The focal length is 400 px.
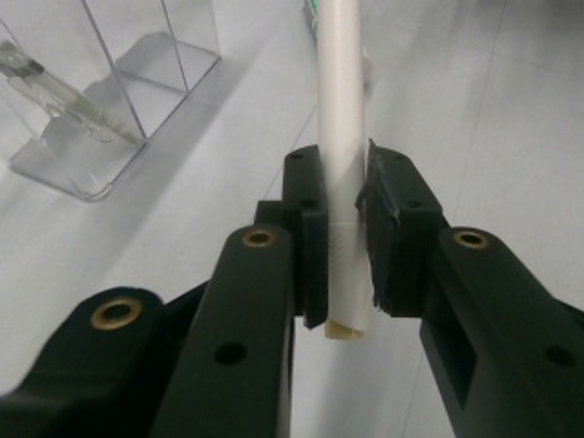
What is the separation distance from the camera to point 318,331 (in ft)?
0.528

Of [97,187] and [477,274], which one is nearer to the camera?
[477,274]

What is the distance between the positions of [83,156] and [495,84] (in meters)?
0.237

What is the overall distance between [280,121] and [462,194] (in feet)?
0.349

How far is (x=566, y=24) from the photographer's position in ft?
0.924

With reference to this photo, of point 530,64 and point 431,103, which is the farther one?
point 530,64

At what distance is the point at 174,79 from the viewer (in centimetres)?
21.6

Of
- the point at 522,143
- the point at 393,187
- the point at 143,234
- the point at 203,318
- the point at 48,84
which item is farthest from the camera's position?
the point at 522,143

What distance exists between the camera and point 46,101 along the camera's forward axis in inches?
5.94

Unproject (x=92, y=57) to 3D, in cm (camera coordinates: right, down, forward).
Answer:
(-8.0, -6.5, 16.2)

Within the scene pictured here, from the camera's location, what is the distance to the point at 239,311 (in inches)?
2.37

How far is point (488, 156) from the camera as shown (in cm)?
21.0

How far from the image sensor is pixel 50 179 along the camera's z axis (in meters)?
0.199

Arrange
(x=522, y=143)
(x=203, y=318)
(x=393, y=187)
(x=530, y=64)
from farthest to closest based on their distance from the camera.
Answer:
(x=530, y=64) > (x=522, y=143) > (x=393, y=187) > (x=203, y=318)

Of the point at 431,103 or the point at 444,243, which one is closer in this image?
the point at 444,243

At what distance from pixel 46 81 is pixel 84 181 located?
0.052m

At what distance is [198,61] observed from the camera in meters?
0.231

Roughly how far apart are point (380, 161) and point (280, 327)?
0.058 metres

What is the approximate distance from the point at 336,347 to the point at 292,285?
3.64 inches

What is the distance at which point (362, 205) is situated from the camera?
10.7 centimetres

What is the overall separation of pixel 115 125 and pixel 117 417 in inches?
6.56

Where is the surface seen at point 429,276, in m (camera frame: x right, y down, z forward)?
(0.029, 0.012, 0.083)

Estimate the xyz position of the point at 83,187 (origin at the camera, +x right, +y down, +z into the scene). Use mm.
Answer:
(-97, -15, 189)
